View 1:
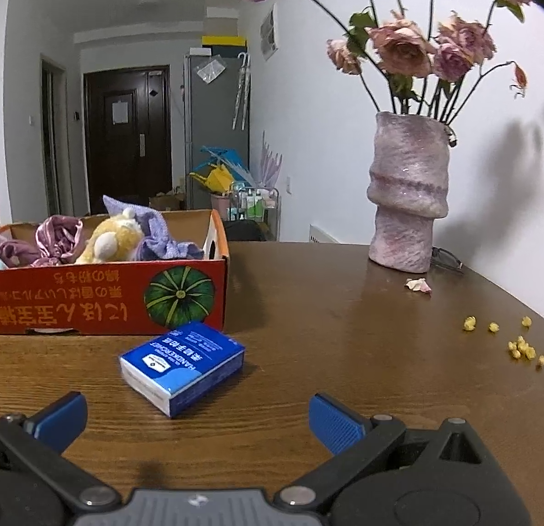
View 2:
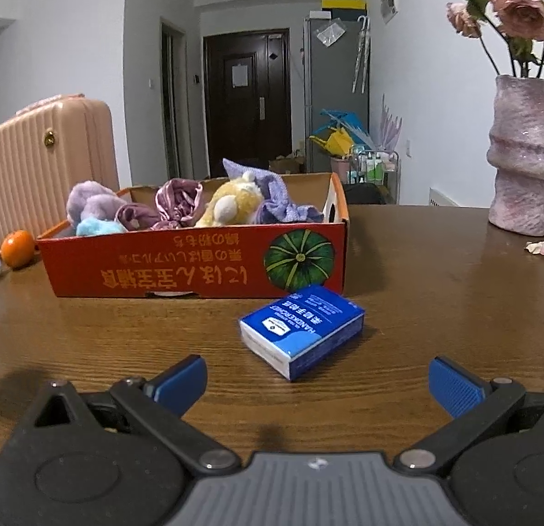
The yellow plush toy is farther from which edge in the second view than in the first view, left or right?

left

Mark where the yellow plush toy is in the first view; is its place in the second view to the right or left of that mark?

right

